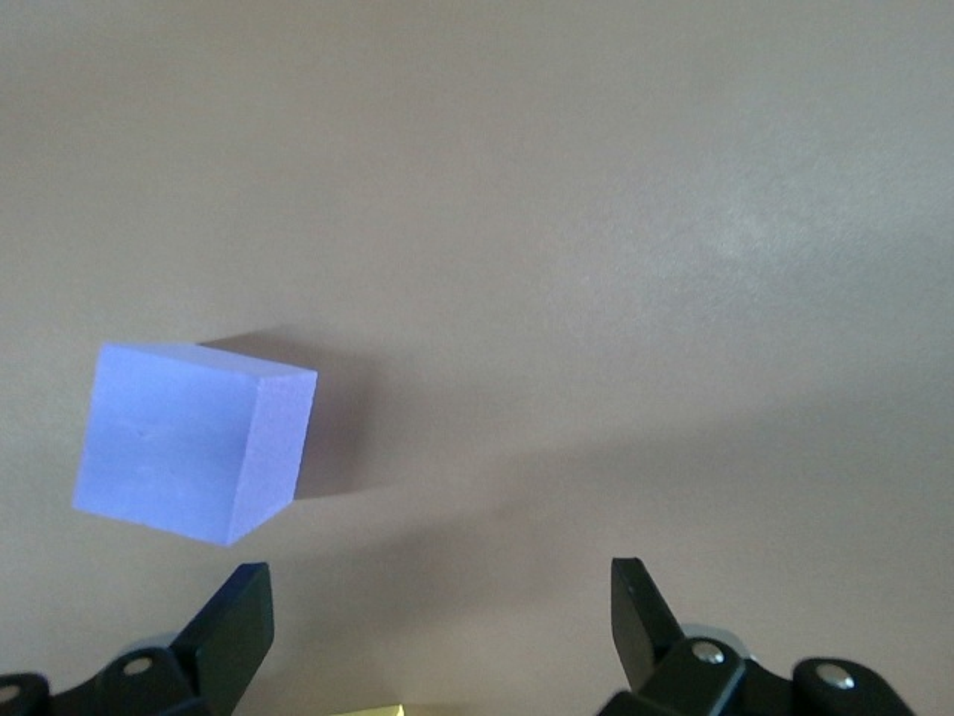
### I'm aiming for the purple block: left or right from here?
Left

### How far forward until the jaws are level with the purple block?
3.9 centimeters

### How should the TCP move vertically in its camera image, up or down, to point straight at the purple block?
Up

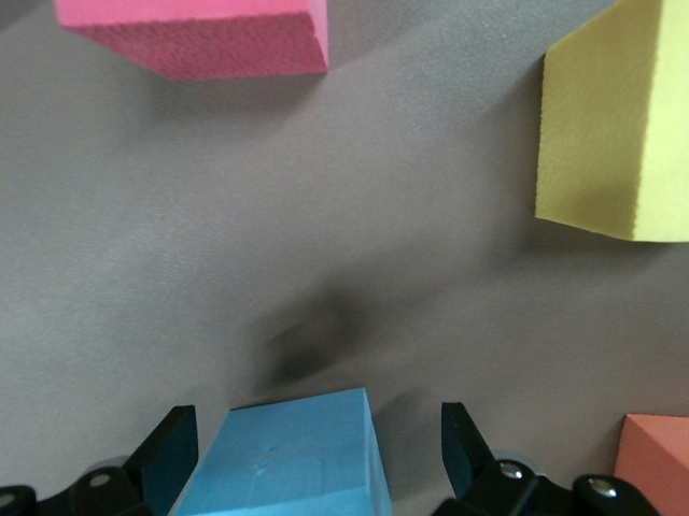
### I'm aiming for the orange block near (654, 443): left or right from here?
Right

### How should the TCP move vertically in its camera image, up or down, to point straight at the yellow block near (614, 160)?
Up

